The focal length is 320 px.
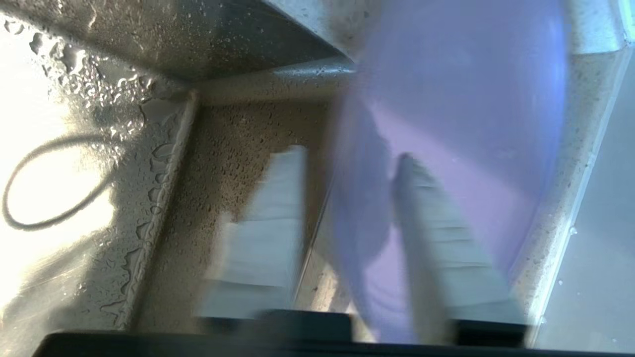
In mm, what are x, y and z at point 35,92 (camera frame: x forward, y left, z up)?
(239, 212, 66)

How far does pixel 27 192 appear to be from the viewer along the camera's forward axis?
0.813 ft

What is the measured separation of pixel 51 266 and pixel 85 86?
15.2 cm

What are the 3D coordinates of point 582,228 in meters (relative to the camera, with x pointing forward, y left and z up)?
(0.222, -0.186, -0.034)

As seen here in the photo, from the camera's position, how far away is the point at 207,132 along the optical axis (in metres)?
0.271

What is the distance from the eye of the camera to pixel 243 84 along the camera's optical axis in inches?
8.97

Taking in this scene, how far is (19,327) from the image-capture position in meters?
0.259

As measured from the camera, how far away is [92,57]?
0.831ft

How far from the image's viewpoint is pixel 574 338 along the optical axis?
0.216 metres

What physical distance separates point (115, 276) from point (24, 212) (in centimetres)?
9.0

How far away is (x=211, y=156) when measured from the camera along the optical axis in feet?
0.851

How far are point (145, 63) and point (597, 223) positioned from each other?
0.359 metres

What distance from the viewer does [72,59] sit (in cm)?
24.7

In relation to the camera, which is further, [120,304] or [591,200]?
[120,304]

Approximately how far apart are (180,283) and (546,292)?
0.885 ft

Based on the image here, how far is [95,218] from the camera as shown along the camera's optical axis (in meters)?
0.277

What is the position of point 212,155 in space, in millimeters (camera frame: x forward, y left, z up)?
(259, 85, 20)

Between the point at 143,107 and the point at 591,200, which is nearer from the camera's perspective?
the point at 591,200

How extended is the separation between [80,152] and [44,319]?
0.144 meters

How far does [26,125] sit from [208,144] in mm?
132
